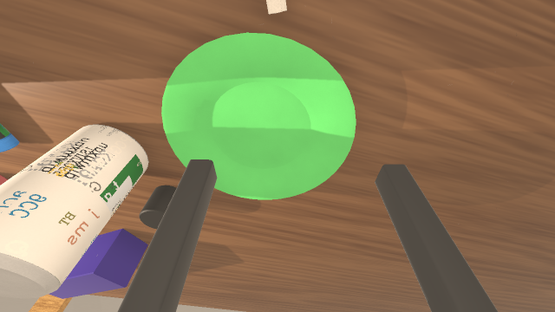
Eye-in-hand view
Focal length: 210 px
The distance from the camera to the cylinder at (156, 205) is 22cm.
The distance from the camera to the block at (104, 265) is 27cm.
The distance from the camera to the can at (63, 207) is 14cm.
